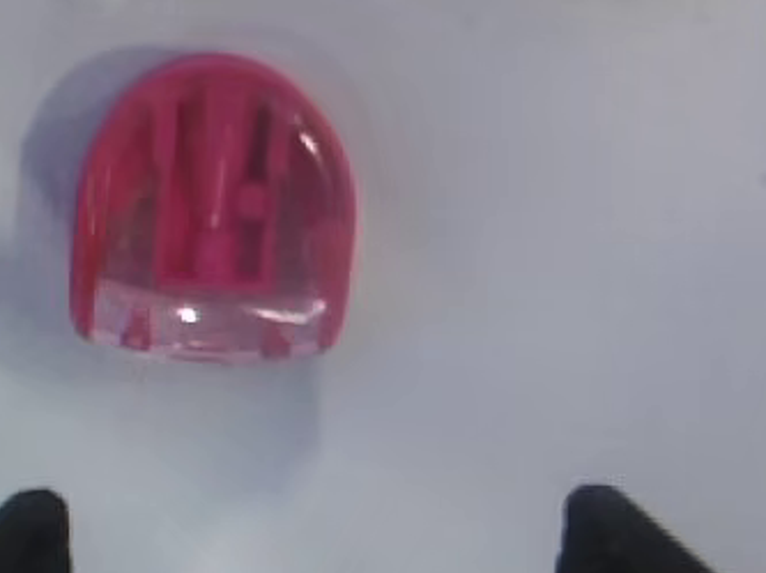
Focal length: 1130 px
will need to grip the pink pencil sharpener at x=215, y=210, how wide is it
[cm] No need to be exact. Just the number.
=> 4
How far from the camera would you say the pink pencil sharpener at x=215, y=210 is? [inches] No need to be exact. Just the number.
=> 6
